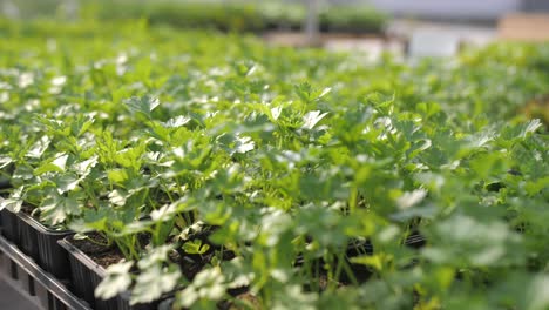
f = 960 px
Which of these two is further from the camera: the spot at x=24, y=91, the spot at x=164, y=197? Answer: spot at x=24, y=91
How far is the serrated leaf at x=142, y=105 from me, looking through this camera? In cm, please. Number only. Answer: 120.0
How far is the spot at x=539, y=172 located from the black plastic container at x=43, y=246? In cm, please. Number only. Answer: 58.6
